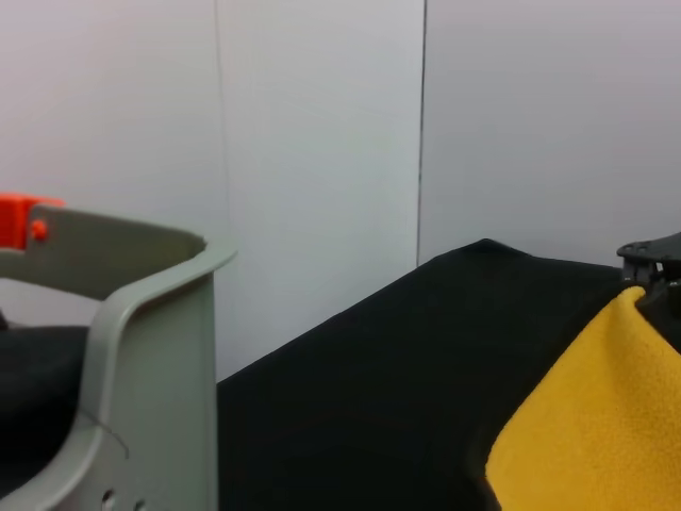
Could you estimate how far the black tablecloth at [426, 362] is from the camera? No need to be exact. Don't use digits.
Answer:
fifty-eight centimetres
Work out how far the pale wall at [319, 160] is from the camera's viewpoint. No need to be exact. Don't use digits.
Answer:
sixty-five centimetres
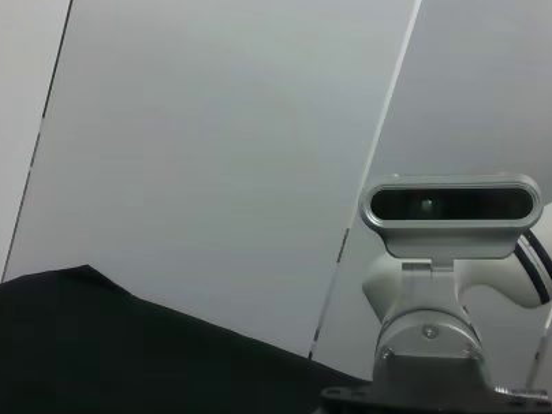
Could you estimate how far the spot at pixel [433, 105] is from the camera? No need to be exact. Don't use digits.
Answer:
ninety-nine centimetres
Work out how far the tablecloth at [40, 390] is from the camera's viewpoint. No need to be exact. Don't use digits.
Answer:
seventy centimetres
